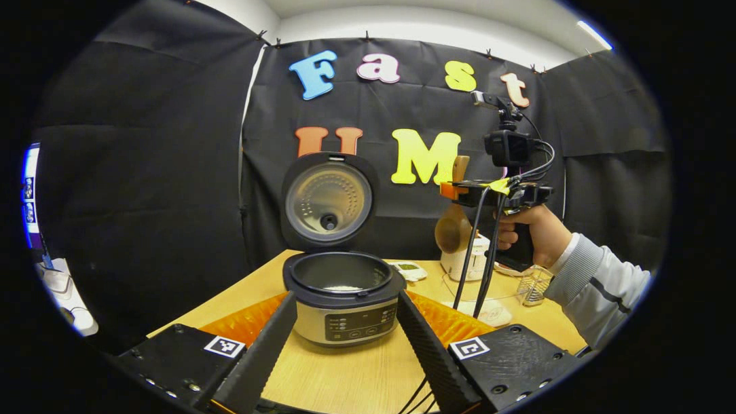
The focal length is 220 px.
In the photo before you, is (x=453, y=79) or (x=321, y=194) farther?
(x=453, y=79)

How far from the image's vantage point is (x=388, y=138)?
0.951 metres

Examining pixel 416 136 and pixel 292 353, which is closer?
pixel 292 353

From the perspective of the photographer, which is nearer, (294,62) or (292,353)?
(292,353)

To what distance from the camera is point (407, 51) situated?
35.12 inches

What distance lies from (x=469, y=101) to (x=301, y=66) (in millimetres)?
918

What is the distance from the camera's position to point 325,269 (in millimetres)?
471

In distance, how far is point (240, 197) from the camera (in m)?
0.923

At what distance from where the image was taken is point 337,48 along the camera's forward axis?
2.926 feet

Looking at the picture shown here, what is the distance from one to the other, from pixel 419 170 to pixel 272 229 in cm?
75.8

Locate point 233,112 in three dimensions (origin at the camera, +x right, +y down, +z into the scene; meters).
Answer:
(-0.635, -0.513, 0.798)

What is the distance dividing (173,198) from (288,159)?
0.562m

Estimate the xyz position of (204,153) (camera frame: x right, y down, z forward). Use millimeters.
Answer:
(-679, -250, 693)

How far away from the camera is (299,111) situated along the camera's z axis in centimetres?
93.1

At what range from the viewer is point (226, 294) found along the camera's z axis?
43.2 cm

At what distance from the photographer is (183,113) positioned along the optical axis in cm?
54.1

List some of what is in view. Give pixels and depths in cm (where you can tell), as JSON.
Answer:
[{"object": "clear glass cup", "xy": [534, 285]}, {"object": "wooden table", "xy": [343, 375]}, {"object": "rice cooker", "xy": [343, 307], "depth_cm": 28.7}, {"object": "wooden spoon", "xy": [453, 230]}, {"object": "white holder", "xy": [478, 265], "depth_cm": 60.8}]

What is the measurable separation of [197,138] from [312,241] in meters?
0.720
